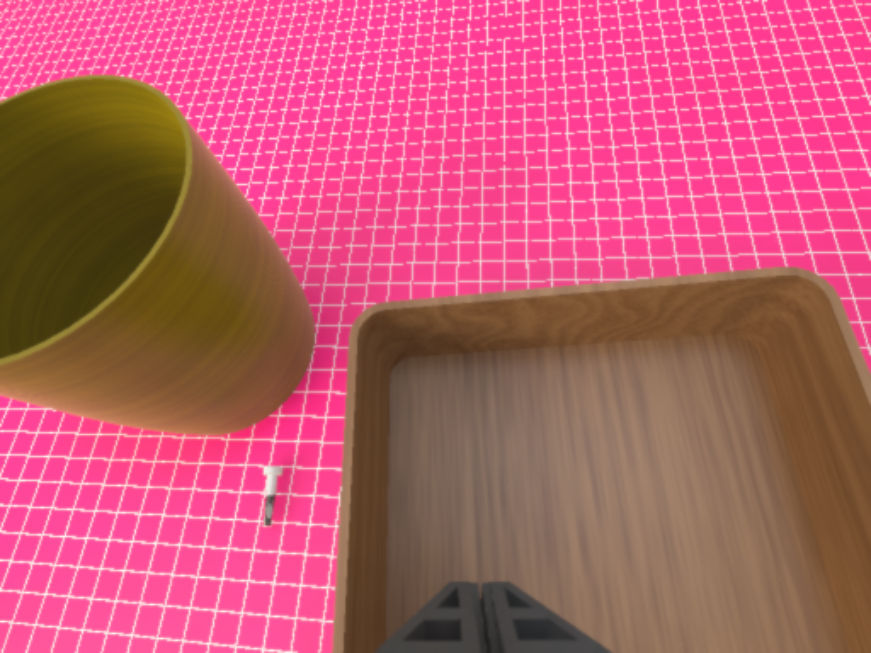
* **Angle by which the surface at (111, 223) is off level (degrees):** 87°
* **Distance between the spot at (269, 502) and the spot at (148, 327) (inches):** 3.8 in
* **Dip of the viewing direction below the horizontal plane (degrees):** 65°
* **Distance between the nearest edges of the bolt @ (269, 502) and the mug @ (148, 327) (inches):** 0.8 in
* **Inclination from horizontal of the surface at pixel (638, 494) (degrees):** 0°
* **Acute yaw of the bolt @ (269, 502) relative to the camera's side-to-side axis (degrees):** 88°
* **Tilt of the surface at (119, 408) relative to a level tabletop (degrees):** 88°
